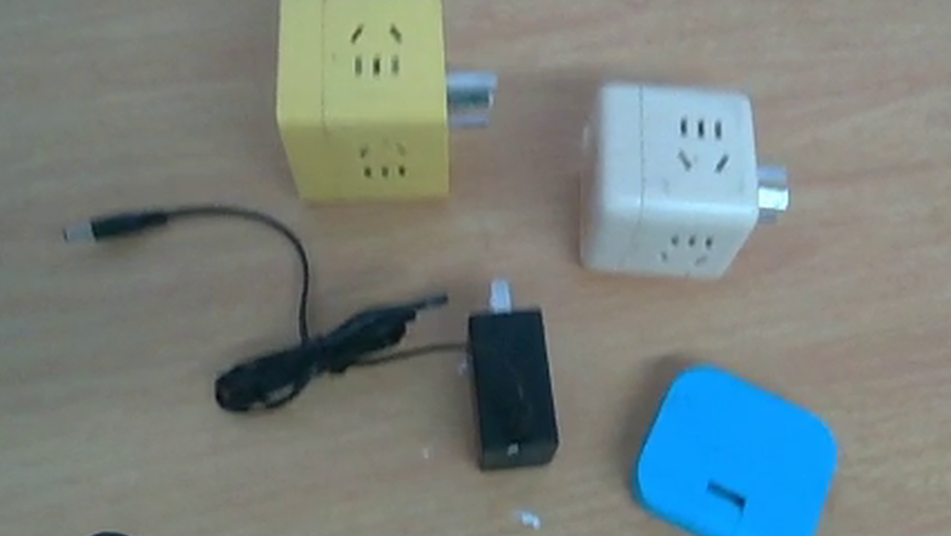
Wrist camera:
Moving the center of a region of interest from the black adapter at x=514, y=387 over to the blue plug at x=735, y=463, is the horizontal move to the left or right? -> Right.
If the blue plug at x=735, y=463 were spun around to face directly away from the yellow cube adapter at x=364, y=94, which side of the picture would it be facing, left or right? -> Right.
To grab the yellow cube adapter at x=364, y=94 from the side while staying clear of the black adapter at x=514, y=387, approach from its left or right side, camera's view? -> Left.
